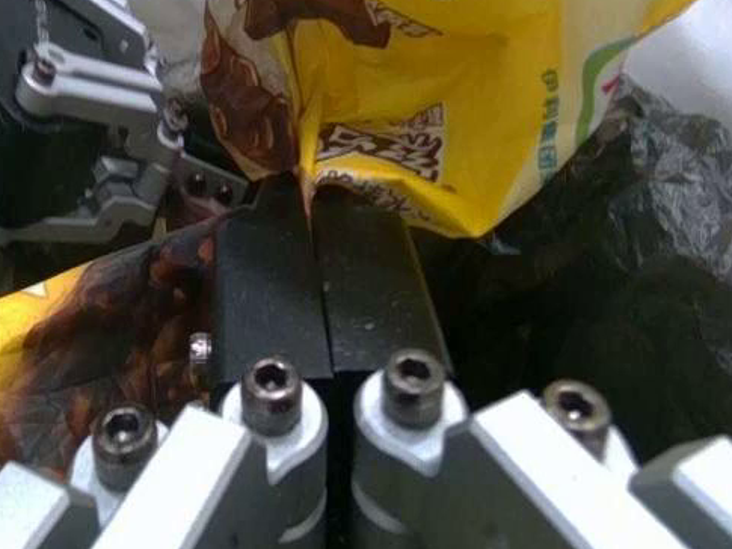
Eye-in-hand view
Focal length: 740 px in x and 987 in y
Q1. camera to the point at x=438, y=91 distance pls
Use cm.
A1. 12.7

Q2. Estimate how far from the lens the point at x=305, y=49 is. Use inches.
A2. 4.9

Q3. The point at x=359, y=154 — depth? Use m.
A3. 0.131

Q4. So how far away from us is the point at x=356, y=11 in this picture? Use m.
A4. 0.121

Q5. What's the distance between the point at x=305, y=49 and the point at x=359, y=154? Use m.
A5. 0.017

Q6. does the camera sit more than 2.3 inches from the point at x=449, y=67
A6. yes

